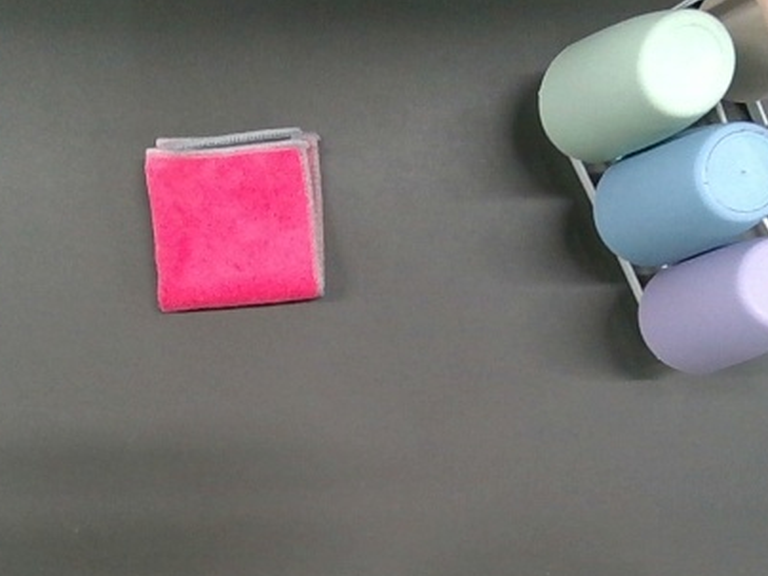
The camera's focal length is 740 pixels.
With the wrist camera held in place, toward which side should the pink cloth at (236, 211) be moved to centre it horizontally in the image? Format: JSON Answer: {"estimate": "right"}
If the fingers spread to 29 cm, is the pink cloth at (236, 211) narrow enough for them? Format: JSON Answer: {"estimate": true}
